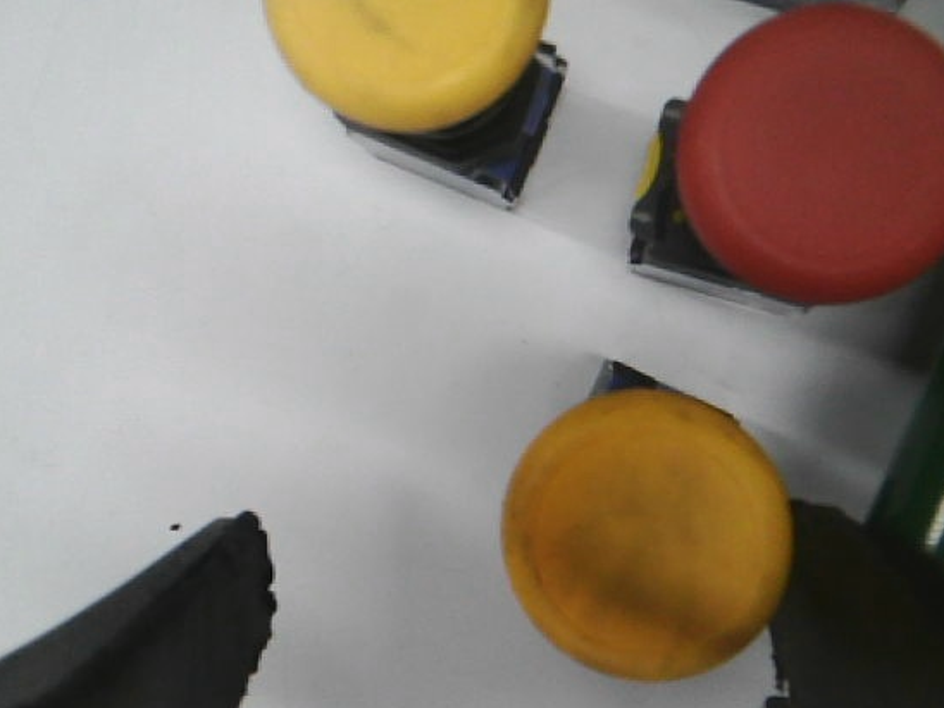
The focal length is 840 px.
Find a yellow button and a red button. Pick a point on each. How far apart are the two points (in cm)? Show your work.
Yellow button: at (405, 66), depth ~ 11.0 cm
Red button: at (831, 154), depth ~ 10.7 cm
Gap in the image plane ~ 5.5 cm
Depth gap = 11.0 - 10.7 = 0.3 cm
Total distance = sqrt(gap in the image plane**2 + depth gap**2) = sqrt(5.5**2 + 0.3**2) = 5.5 cm
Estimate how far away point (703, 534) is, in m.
0.109
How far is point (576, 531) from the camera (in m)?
0.110
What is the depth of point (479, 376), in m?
0.186
